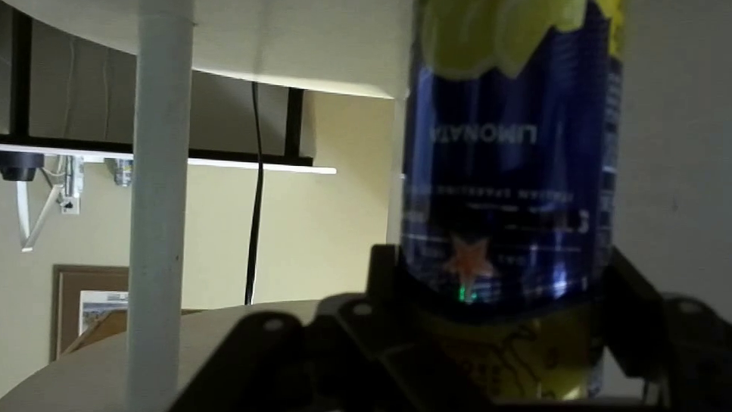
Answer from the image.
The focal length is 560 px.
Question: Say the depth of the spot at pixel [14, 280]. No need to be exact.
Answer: about 8 ft

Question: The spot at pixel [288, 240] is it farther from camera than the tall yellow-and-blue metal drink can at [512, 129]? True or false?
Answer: true

